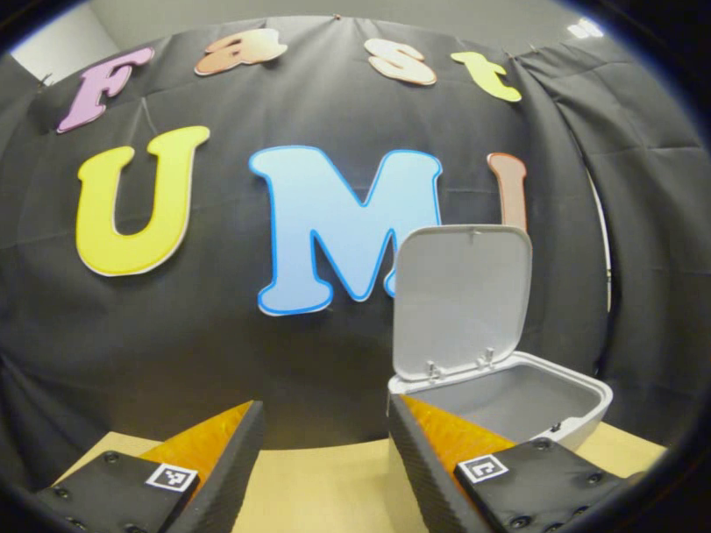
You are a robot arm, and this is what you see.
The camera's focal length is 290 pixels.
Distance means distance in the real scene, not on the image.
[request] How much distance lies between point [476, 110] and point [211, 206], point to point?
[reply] approx. 708 mm
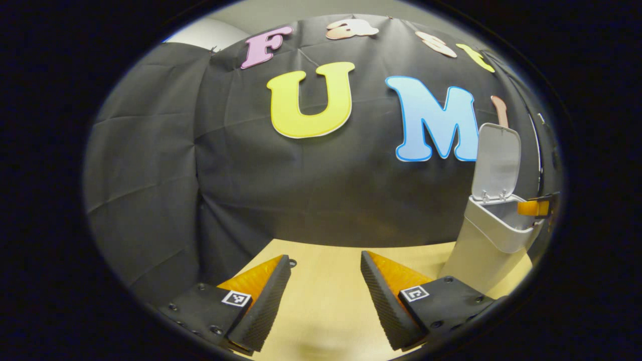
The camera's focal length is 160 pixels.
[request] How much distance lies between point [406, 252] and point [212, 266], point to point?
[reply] approx. 1112 mm
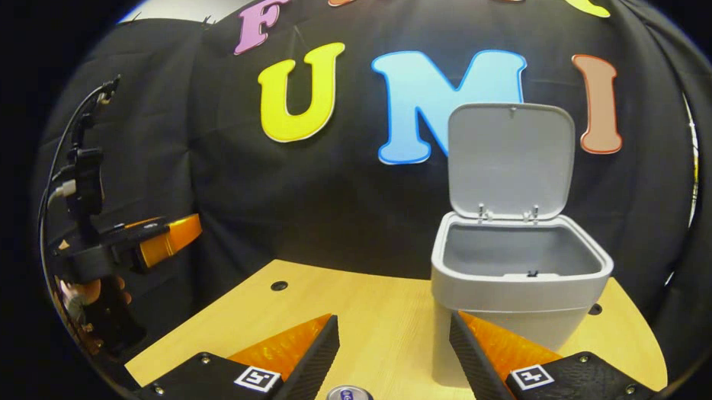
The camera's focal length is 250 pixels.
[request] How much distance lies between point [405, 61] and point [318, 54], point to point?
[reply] approx. 249 mm
